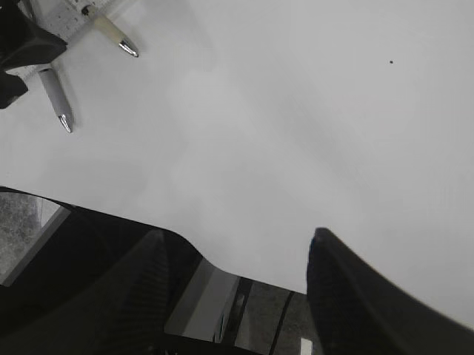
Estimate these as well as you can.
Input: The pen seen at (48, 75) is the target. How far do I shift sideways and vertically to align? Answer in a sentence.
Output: Before approaching the pen seen at (48, 75), the arm must first move 15.3 cm left and 1.3 cm up.
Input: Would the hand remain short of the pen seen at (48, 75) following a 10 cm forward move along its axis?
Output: yes
